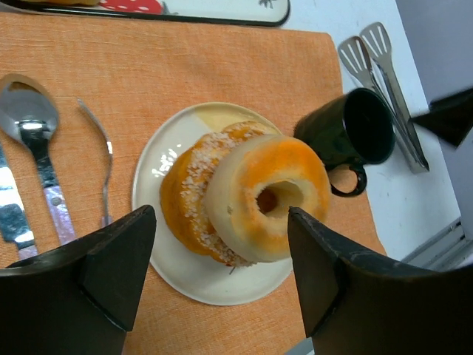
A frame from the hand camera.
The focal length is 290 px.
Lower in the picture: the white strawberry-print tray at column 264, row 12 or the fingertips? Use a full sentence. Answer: In the picture, the fingertips appear lower than the white strawberry-print tray at column 264, row 12.
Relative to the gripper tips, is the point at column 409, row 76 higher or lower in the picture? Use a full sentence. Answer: The point at column 409, row 76 is higher in the picture.
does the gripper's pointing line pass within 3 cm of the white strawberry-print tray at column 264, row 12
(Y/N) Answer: N.
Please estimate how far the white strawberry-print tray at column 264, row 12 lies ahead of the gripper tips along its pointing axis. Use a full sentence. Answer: Measured along the approach axis, the fingertips are short of the white strawberry-print tray at column 264, row 12 by 34.0 cm.
